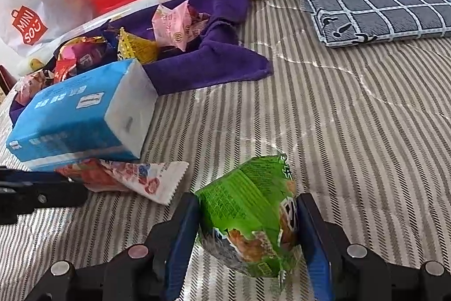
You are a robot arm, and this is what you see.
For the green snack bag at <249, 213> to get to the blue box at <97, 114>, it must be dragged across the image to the left.
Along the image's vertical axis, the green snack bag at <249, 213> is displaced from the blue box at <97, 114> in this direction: down.
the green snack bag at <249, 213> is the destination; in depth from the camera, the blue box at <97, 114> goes closer
